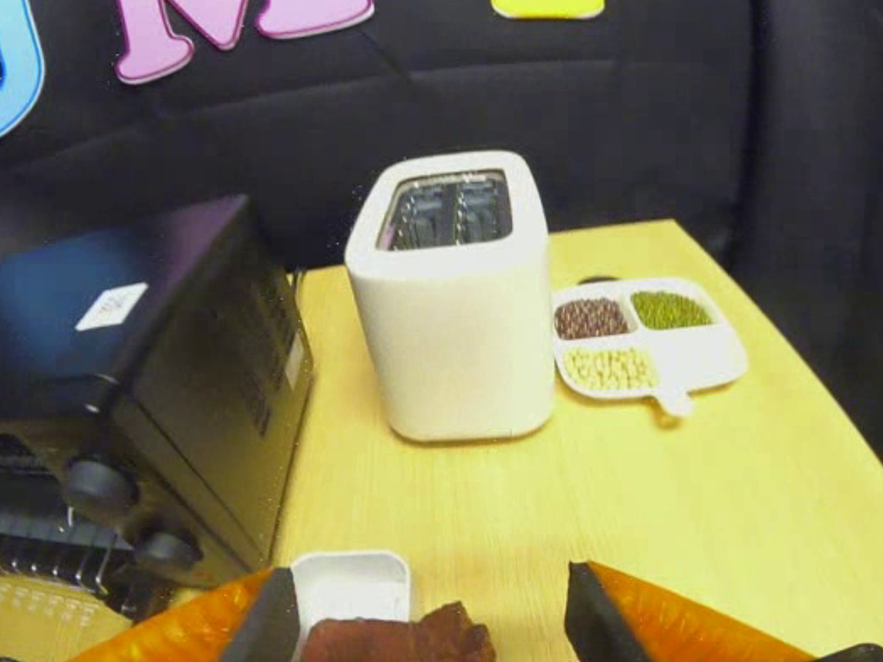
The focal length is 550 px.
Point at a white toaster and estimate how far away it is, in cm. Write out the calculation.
Location: (454, 298)
Edge pixels: (356, 304), (551, 291)
Size in pixels = √((551 − 356)² + (304 − 291)²) = 195 px
Actual size ≈ 11.3 cm
Distance from the camera = focal length × actual size ÷ size in pixels = 550 × 11.3 ÷ 195 = 31.9 cm
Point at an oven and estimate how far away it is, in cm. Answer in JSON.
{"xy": [101, 400], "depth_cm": 19.5}
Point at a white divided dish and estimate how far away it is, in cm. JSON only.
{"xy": [659, 354], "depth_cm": 39.0}
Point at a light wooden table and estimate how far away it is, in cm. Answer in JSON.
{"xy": [779, 533], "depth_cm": 26.0}
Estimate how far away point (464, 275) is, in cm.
29.0
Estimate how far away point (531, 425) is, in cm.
36.6
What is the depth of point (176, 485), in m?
0.228
